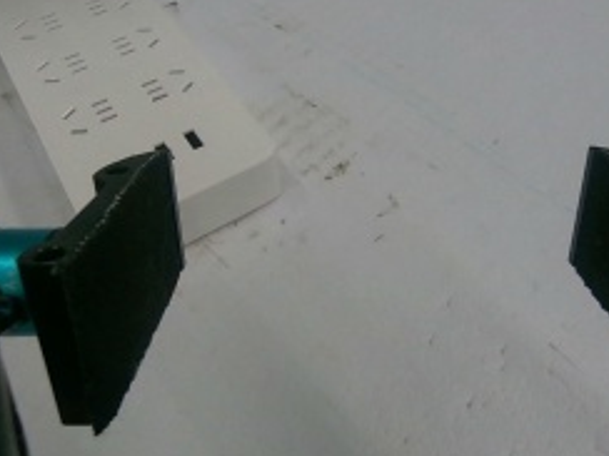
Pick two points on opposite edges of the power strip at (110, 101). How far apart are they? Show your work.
Physical span ~ 8.4 cm
Endpoints: (41, 136), (200, 57)
Span in pixels = sqrt((200 - 41)**2 + (136 - 57)**2) = 178 px
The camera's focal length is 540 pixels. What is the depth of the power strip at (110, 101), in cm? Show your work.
Depth = focal length * physical span / span in pixels = 540 * 8.4 / 178 = 25.5 cm
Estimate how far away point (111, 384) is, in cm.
8.1
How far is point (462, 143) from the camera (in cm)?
27.9
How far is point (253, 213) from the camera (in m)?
0.252
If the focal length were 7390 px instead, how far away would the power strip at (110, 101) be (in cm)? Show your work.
Depth = focal length * physical span / span in pixels = 7390 * 8.4 / 178 = 348.7 cm
